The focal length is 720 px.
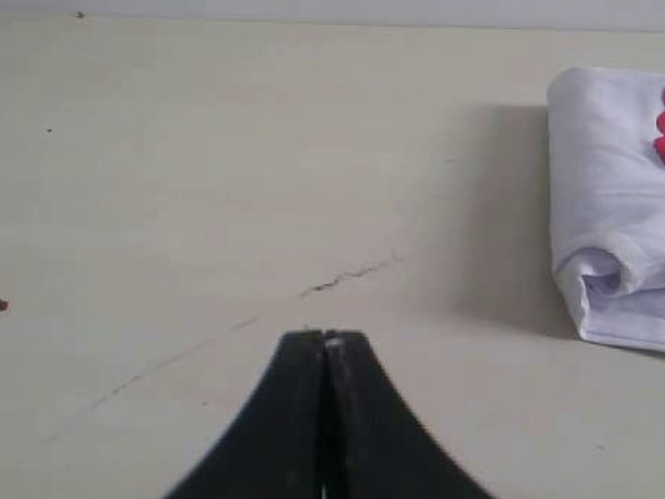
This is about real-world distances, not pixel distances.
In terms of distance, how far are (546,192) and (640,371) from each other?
14.5cm

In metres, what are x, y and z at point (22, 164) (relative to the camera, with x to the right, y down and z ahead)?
(-0.202, -0.056, 0.469)

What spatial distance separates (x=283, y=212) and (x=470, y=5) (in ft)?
1.067

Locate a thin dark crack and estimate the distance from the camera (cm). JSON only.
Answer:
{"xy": [345, 275], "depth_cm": 39.6}

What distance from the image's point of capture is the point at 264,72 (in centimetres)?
57.9

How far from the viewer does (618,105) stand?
45.9 cm

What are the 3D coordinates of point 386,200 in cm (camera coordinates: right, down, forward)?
(3.3, -3.0, 45.0)

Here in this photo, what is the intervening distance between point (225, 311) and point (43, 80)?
302 mm

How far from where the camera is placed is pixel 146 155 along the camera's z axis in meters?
0.481

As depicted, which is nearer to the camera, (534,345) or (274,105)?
(534,345)

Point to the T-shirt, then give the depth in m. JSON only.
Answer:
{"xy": [646, 209], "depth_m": 0.365}

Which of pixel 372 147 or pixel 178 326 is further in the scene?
pixel 372 147

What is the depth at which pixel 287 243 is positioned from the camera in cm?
41.5

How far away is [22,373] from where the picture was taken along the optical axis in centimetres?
33.9

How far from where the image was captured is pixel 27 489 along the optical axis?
0.969 feet

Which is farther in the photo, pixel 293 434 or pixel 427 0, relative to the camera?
pixel 427 0

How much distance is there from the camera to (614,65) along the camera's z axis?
60.8 centimetres

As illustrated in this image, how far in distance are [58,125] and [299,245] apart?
8.51 inches

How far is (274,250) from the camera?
410mm
